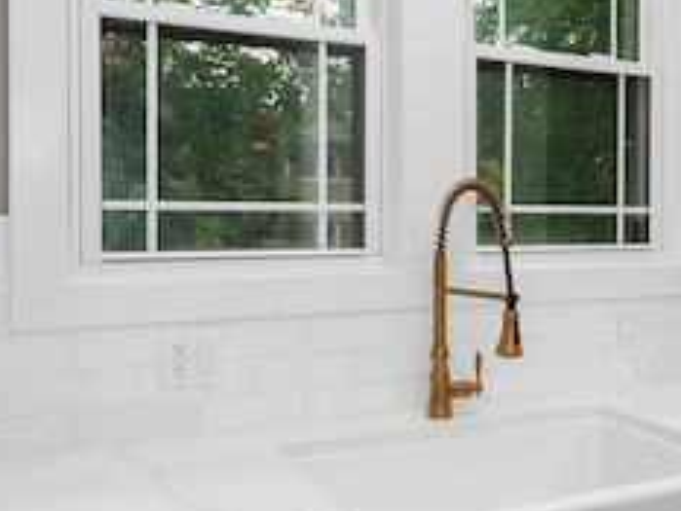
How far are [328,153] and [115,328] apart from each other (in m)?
0.65

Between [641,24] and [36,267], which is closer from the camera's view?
[36,267]

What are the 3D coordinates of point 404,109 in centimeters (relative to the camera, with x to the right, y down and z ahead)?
(17, -36, 218)

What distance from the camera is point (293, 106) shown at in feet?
7.25

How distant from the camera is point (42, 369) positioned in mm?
1948

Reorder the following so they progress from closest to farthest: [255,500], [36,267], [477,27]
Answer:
[255,500], [36,267], [477,27]

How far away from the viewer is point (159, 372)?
2.02 meters

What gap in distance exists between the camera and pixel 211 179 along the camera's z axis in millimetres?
2146

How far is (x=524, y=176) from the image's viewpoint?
2.42 metres

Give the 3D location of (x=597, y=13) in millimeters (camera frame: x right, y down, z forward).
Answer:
(767, -724, 2518)

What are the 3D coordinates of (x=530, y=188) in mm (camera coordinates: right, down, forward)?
(541, -191, 2422)

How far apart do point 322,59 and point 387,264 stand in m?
0.53

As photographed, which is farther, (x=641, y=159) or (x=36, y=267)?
(x=641, y=159)

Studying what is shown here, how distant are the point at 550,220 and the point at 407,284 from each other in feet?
1.75

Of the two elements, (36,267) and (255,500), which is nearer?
(255,500)

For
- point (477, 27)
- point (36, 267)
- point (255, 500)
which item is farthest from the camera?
point (477, 27)

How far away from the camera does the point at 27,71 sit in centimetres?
194

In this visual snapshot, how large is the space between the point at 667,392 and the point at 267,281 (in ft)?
3.75

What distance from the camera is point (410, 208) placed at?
2178 millimetres

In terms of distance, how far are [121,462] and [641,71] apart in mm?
1762

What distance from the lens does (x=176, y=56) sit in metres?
2.13

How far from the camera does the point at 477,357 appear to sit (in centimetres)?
214

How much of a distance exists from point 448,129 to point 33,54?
0.92 meters
